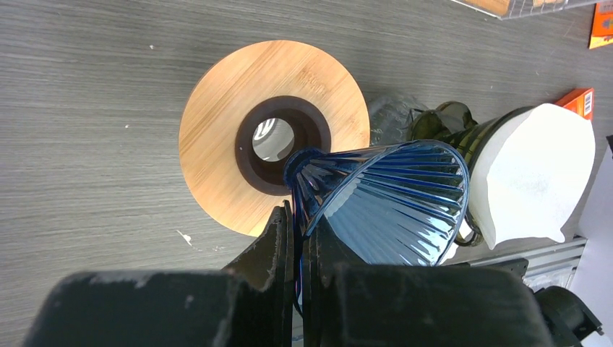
Input: Between the point at 534,285 and the point at 491,122, which is at greater depth?
Output: Out of the point at 534,285 and the point at 491,122, the one further from the camera is the point at 534,285.
Input: I want the depth gap: how far behind the point at 24,53 is the point at 597,259? In inches, please.
Output: The point at 597,259 sits deeper in the scene than the point at 24,53, by 17.3 in.
Input: Quick check: how far is the point at 534,285 from the point at 564,275? In inches, please.
Output: The distance of the point at 534,285 from the point at 564,275 is about 4.3 in.
Input: The point at 222,202 to the point at 491,122, how far? In inches, please.
Output: Taking depth into account, the point at 222,202 and the point at 491,122 are 7.9 in apart.
Input: Looking at this photo, is the point at 564,275 farther from the camera than the point at 74,71?
Output: Yes
Input: the depth at the point at 222,202? In inches, please.
Output: From where the picture was taken, the point at 222,202 is about 7.0 in away.
